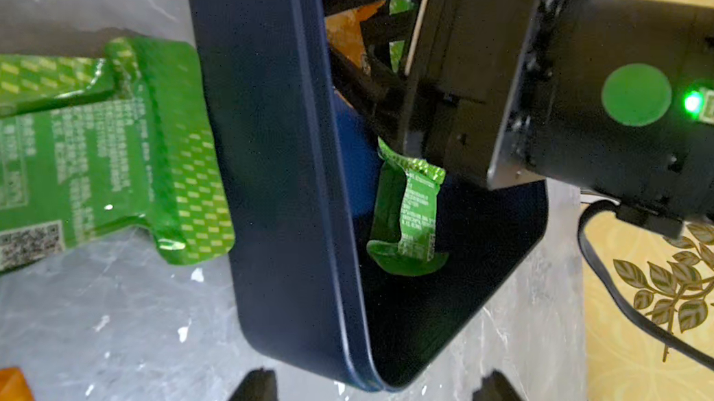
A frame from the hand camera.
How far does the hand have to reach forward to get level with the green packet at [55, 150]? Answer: 40 mm
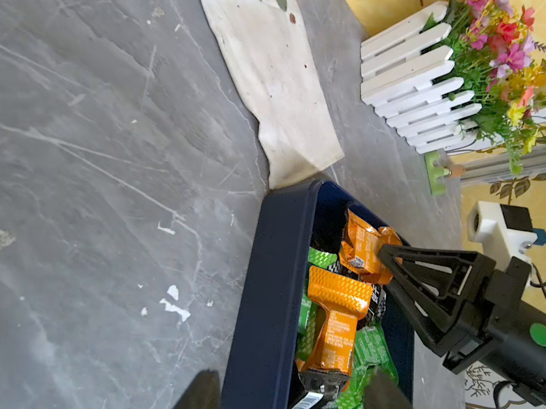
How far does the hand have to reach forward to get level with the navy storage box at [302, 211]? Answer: 160 mm
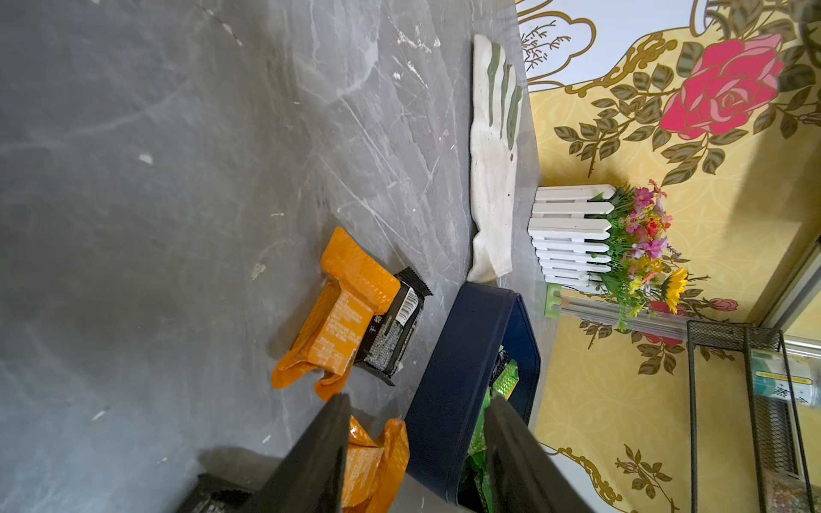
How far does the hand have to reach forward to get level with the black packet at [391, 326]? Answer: 99 mm
